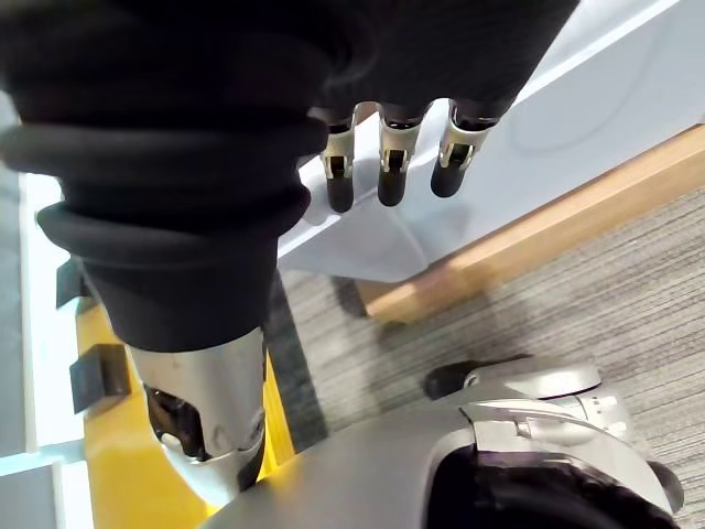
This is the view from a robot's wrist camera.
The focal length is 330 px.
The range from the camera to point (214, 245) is 0.052m.
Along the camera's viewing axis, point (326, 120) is 0.089m out.
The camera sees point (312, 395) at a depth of 0.658m.
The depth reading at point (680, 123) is 0.316m.
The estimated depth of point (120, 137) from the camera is 0.042m.
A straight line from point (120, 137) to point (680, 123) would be 0.460m long.
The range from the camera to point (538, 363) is 0.490m.
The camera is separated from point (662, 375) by 0.446m.
